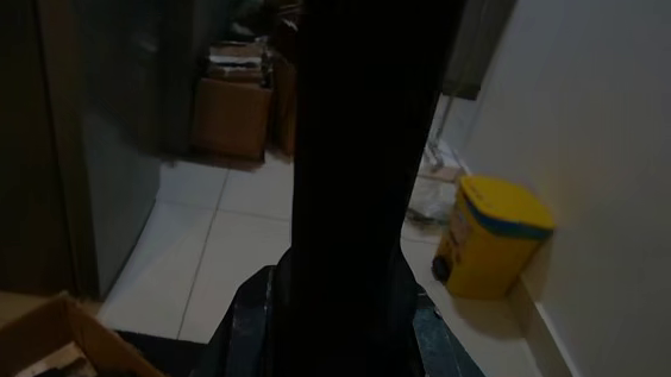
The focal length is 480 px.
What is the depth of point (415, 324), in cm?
7.6
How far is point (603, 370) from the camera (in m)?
0.854
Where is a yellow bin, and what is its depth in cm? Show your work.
Location: (500, 222)
Edge pixels: (449, 228), (531, 255)
Size in pixels = sqrt((531 - 449)**2 + (255 - 228)**2) = 86 px
Actual size ~ 18.8 cm
Distance = focal length * actual size / size in pixels = 480 * 18.8 / 86 = 104.9 cm
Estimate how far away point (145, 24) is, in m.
0.921
